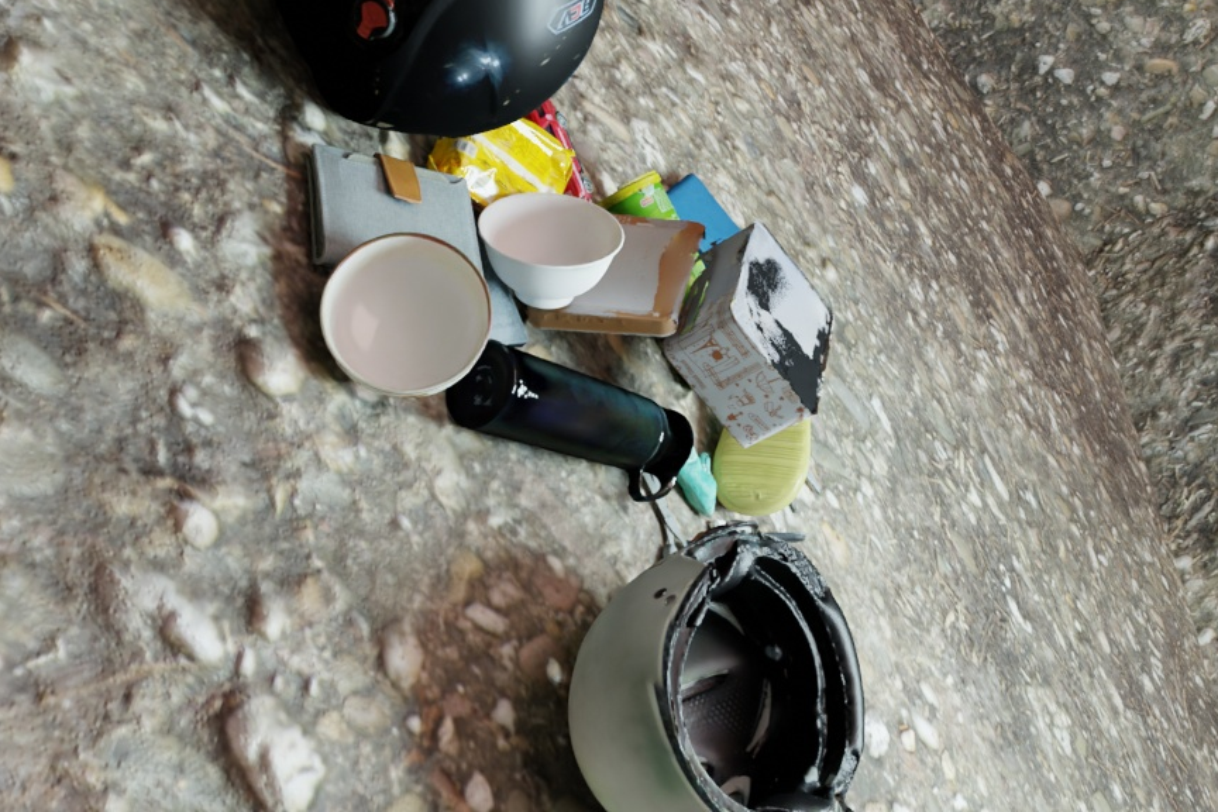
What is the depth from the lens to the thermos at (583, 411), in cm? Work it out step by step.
Edge pixels: (462, 378), (688, 459)
Real span parallel to the image plane ≈ 19.1 cm
Apparent span = √((688 - 462)² + (459 - 378)²) = 240 px
Focal length ≈ 1290 px
Distance from the camera = focal length × real span / apparent span = 1290 × 19.1 / 240 = 102.7 cm
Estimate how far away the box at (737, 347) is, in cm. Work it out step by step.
Edge pixels: (704, 270), (817, 412)
Real span parallel to the image plane ≈ 16.1 cm
Apparent span = √((817 - 704)² + (412 - 270)²) = 181 px
Distance from the camera = focal length × real span / apparent span = 1290 × 16.1 / 181 = 114.7 cm
